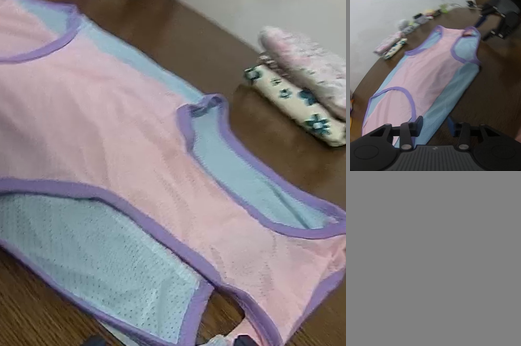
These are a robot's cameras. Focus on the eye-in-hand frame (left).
Give the depth of the spot at pixel x=1, y=85 relative to the camera.
a. 53 cm
b. 29 cm
b

distance camera the spot at pixel x=210, y=81
a. 22 cm
b. 48 cm
b

Would the spot at pixel x=14, y=124 be more than 50 cm from the camera in this shot?
a. Yes
b. No
b

If I drew a straight line from the spot at pixel x=337, y=33 to the spot at pixel x=210, y=81, how long would it be?
a. 79 cm
b. 119 cm
c. 35 cm
d. 53 cm
c

I'd like to know the distance between the spot at pixel x=10, y=147 and the spot at pixel x=245, y=180.
a. 27 cm
b. 18 cm
b

Find the distance between the spot at pixel x=152, y=166 and the camera.
a. 28 cm
b. 42 cm
a

Which of these is closer to the viewer: the spot at pixel x=245, y=180 or the spot at pixel x=337, y=33?
a. the spot at pixel x=337, y=33
b. the spot at pixel x=245, y=180
b

